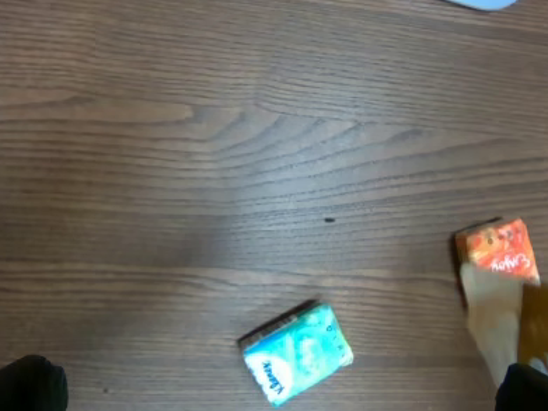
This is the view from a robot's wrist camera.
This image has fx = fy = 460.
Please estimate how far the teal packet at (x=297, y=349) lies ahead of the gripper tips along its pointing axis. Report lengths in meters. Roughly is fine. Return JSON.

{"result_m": 0.19}

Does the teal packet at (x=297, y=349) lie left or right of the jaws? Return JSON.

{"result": "right"}

